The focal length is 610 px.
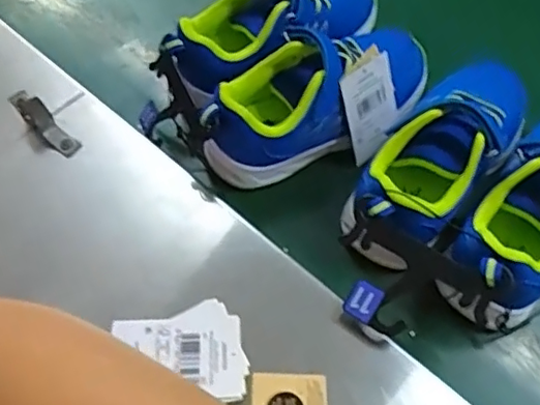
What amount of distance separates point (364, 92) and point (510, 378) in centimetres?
22.1

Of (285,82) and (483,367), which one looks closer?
(483,367)

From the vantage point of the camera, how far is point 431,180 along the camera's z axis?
44.3 cm

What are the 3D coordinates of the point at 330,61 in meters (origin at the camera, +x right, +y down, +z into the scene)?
(0.043, -0.100, 0.431)

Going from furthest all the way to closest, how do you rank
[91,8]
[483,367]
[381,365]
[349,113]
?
[381,365], [91,8], [349,113], [483,367]

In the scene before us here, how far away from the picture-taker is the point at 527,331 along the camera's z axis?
42.1 centimetres

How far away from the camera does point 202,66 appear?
0.476m

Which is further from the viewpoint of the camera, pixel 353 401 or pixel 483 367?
pixel 353 401

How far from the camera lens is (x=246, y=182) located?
459 mm

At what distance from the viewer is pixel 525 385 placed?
400 millimetres

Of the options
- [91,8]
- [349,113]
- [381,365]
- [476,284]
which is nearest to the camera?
[476,284]

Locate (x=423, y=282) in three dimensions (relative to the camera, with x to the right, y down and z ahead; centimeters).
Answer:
(9.5, 4.9, 37.9)

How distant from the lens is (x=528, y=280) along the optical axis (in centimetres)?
37.1

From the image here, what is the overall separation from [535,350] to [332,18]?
29.5 centimetres

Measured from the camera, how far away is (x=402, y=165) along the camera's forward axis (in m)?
0.433

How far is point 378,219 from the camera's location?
0.385m

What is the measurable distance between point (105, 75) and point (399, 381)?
56.0cm

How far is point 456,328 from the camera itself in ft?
1.361

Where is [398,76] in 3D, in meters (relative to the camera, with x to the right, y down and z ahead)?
(0.103, -0.101, 0.485)

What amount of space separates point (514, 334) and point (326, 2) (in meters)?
0.291

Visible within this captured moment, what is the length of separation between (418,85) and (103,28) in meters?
0.282

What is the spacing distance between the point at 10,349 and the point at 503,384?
31.4 cm

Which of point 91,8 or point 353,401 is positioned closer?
point 91,8
